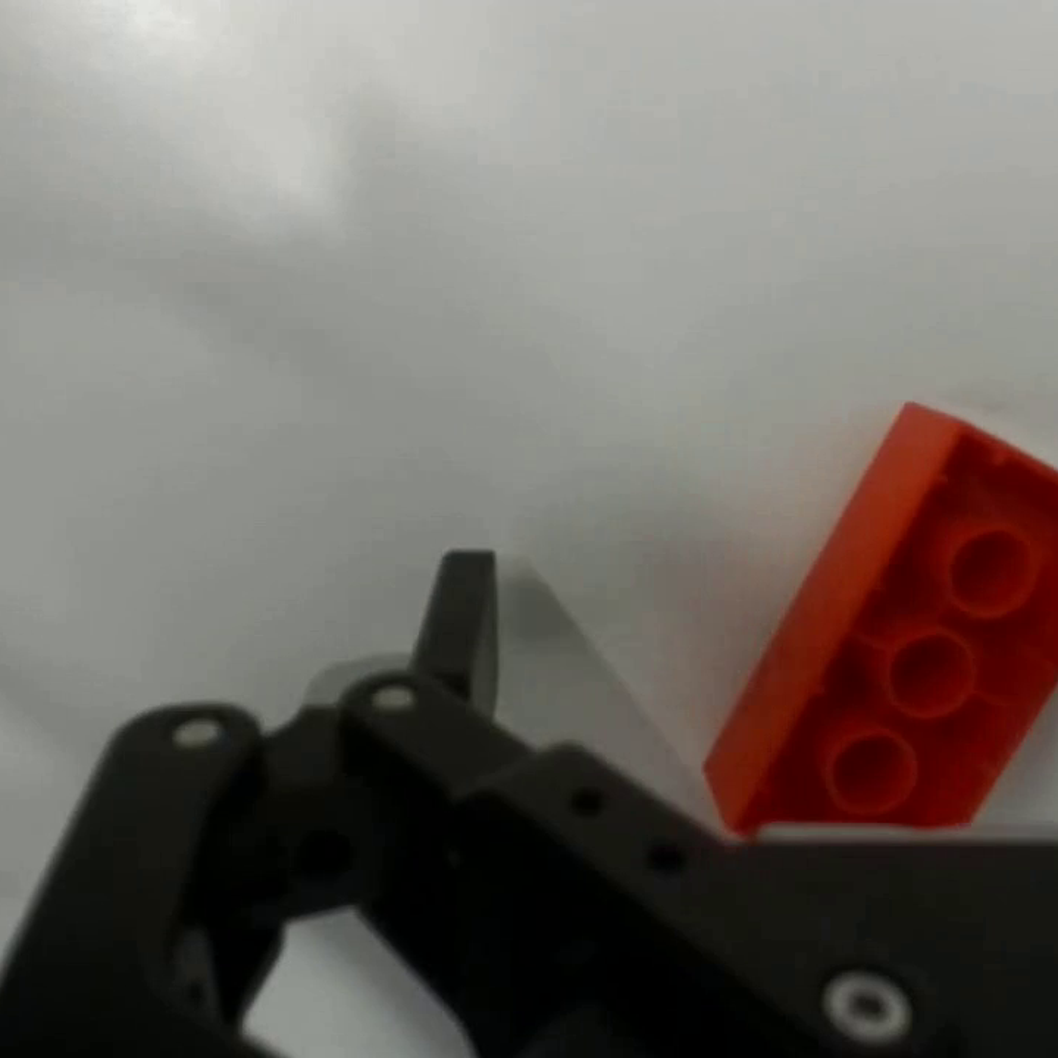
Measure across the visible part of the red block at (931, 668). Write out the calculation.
True size ≈ 3.7 cm
Edge pixels: (798, 594), (1031, 725)
Apparent size = √((1031 − 798)² + (725 − 594)²) = 267 px
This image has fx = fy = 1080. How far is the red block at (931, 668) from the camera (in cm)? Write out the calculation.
Distance from the camera = focal length × true size / apparent size = 1080 × 3.7 / 267 = 15.0 cm
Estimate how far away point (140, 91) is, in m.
0.144
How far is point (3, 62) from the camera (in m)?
0.142
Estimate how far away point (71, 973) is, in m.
0.078
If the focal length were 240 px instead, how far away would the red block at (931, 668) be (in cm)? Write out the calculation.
Distance from the camera = focal length × true size / apparent size = 240 × 3.7 / 267 = 3.3 cm
